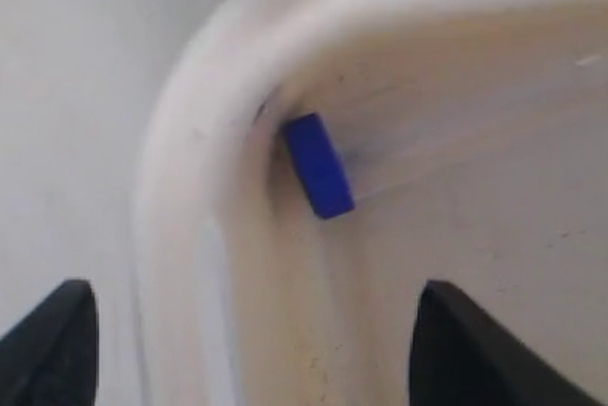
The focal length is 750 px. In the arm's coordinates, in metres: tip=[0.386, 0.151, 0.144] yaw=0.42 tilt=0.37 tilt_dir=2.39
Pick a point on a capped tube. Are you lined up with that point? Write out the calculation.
Capped tube: pixel (319, 165)
Where the gripper would land: (314, 222)
Gap right in the image ≈ 0.003 m
Gap up in the image ≈ 0.021 m
Image right, in the arm's axes = (cos(yaw), sin(yaw)) = (cos(0.42), sin(0.42)) = (0.913, 0.408)
Image up, in the arm's axes = (-sin(yaw), cos(yaw)) = (-0.408, 0.913)
Move = gap right · image right + gap up · image up = 0.003 · (0.913, 0.408) + 0.021 · (-0.408, 0.913) = (-0.006, 0.020) m
New position = tip + move = (0.386, 0.151) + (-0.006, 0.020) = (0.380, 0.171) m
Distance to move = √((-0.006)² + 0.020²) = 0.021 m
Lined up (within 0.02 m)? 0.021 ≥ 0.02, so no
